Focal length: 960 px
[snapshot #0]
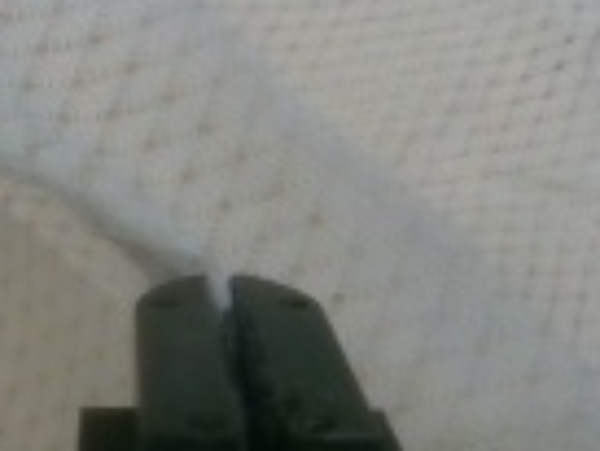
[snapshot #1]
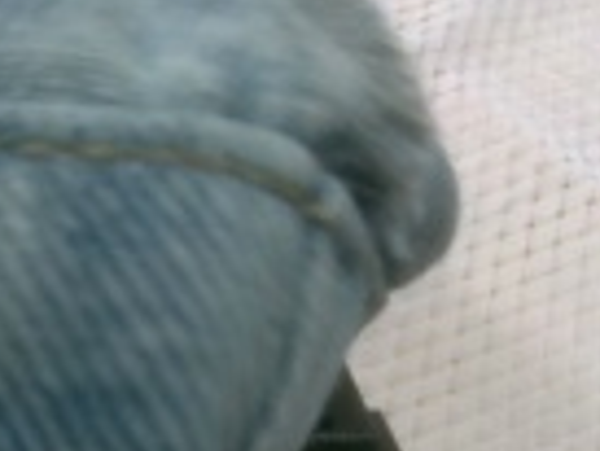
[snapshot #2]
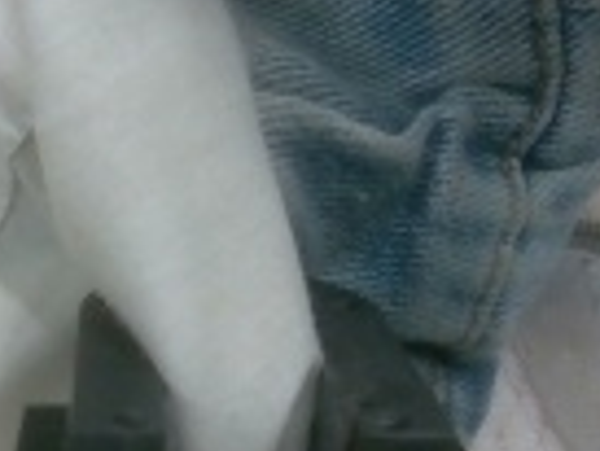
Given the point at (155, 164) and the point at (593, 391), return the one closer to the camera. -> The point at (155, 164)
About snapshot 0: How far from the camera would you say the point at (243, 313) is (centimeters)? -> 10.5 cm
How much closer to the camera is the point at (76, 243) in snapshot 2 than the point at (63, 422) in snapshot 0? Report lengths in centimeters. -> 7.9 cm
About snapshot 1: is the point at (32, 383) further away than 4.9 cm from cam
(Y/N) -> Y
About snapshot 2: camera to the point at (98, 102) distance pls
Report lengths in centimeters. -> 8.0 cm
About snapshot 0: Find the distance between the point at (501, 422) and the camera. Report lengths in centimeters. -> 15.7 cm
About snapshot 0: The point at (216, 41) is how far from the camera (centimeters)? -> 14.4 cm
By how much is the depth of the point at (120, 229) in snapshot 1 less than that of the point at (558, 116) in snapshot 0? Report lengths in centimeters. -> 17.0 cm
